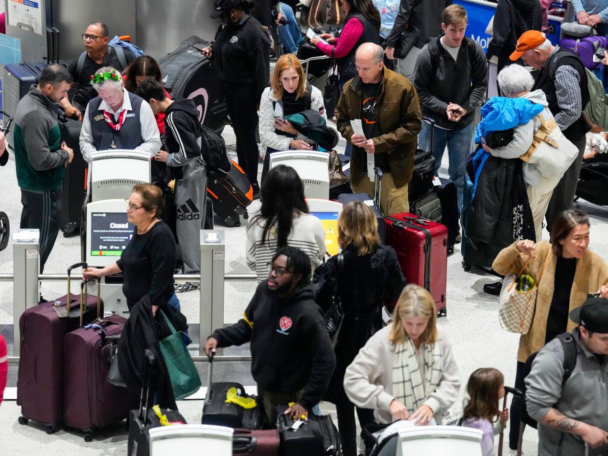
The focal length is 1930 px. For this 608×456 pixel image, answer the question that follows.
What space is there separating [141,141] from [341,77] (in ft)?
20.5

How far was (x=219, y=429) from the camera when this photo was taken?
25.2ft

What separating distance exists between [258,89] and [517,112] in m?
4.40

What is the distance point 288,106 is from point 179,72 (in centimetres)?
590

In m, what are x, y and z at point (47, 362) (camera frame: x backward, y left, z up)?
(-11.33, 1.50, -0.79)

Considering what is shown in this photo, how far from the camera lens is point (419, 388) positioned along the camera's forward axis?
8.97m

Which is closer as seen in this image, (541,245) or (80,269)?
(541,245)

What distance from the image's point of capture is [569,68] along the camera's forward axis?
15.7 metres

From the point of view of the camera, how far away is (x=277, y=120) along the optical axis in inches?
583

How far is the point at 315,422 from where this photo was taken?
9.12m

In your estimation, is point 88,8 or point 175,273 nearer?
point 175,273

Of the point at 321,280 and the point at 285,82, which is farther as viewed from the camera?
the point at 285,82

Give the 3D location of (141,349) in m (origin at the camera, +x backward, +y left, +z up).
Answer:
(-10.60, 0.89, -0.67)

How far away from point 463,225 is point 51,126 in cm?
394

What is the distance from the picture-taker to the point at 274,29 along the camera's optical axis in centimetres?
2672

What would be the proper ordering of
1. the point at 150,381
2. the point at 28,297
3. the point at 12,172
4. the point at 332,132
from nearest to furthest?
1. the point at 150,381
2. the point at 28,297
3. the point at 332,132
4. the point at 12,172

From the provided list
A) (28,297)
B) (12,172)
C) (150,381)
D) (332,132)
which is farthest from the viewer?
(12,172)

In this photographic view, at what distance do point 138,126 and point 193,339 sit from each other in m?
1.71

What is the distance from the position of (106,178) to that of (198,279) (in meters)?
1.12

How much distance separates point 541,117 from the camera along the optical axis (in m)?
15.1

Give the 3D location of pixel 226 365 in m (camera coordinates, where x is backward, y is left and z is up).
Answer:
(-13.15, 0.53, -0.94)

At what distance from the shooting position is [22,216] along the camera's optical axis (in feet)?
50.0

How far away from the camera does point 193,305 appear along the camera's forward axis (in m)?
15.2
